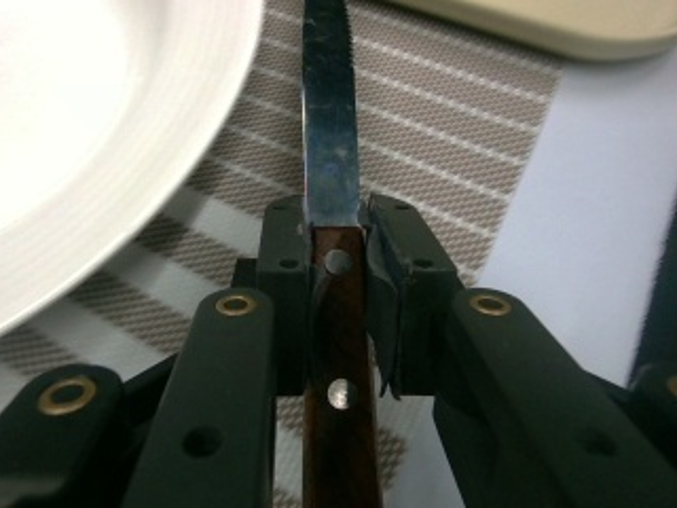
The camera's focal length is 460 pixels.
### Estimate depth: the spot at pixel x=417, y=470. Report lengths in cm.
10.7

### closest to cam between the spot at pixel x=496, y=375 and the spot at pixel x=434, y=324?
spot at pixel x=496, y=375

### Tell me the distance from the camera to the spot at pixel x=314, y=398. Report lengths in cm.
8.7

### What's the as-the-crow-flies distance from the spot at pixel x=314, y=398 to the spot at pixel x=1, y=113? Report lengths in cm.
13.8

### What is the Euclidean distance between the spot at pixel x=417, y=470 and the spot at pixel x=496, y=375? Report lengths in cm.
5.6

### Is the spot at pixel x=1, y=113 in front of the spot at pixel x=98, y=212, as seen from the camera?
no

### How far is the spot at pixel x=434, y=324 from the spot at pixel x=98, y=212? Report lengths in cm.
7.6

